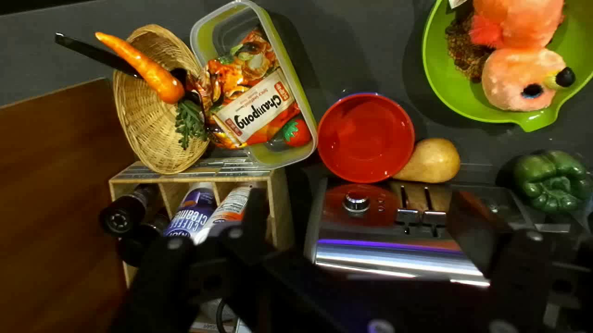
Picture the camera frozen in place: which way must the pink-orange plush toy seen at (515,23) move to reach the horizontal centre of the image? Left.
In terms of the image's left and right, which way does the white tag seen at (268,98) go to reach the green bowl seen at (460,93)? Right.
I'm curious, is the white tag narrower than 77 millimeters? Yep.
Image-space vertical direction needed to move the pink-orange plush toy onto the green bowl seen at (460,93): up or down? Down.
When the pink-orange plush toy is moved to the white tag, is the motion up or down in the image? Down.
